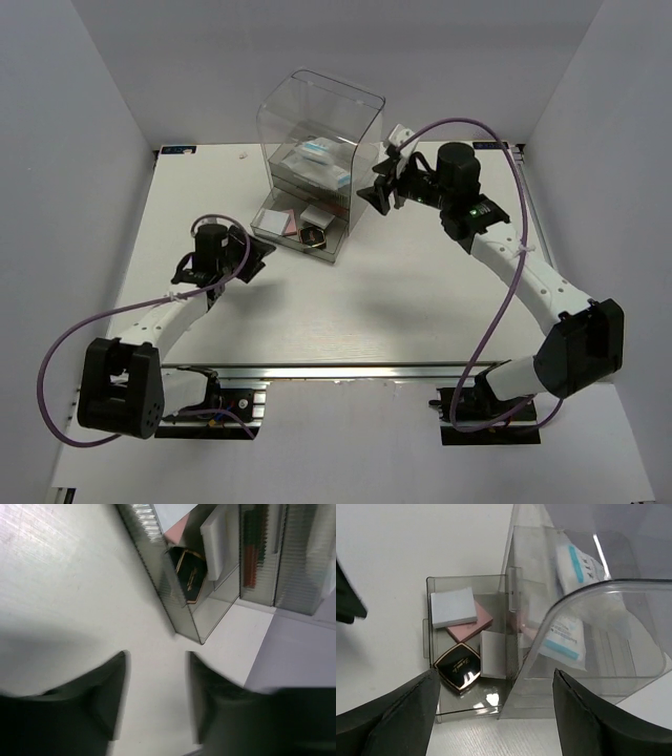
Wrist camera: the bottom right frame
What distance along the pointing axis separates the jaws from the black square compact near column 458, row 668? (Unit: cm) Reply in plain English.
Looks like 16.8cm.

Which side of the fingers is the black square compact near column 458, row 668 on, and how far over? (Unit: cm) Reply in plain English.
7.1cm left or so.

